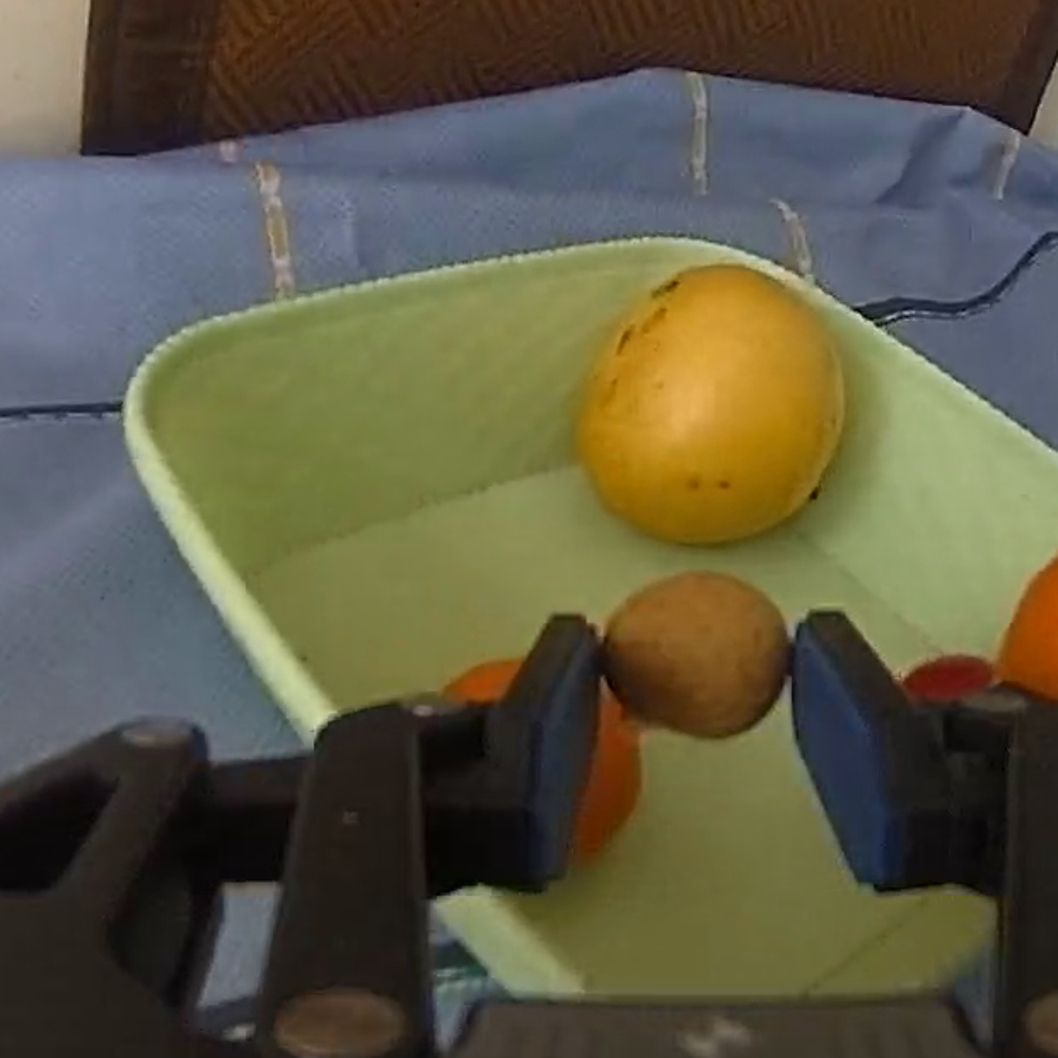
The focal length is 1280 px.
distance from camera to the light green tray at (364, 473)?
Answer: Approx. 10.3 inches
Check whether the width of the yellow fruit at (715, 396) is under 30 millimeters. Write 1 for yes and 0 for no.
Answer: 0
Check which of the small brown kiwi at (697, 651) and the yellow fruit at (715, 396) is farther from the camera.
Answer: The yellow fruit
